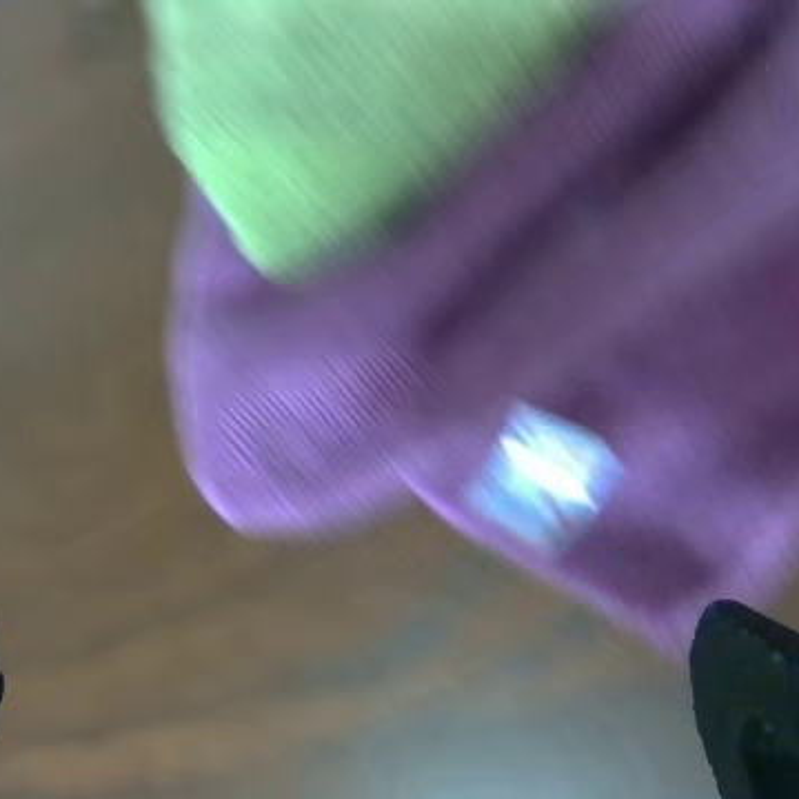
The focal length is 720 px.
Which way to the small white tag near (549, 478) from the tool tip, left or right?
right
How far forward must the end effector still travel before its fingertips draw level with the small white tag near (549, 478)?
70 mm
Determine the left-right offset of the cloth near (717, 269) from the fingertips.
right by 78 mm
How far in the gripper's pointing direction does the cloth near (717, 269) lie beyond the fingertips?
73 mm
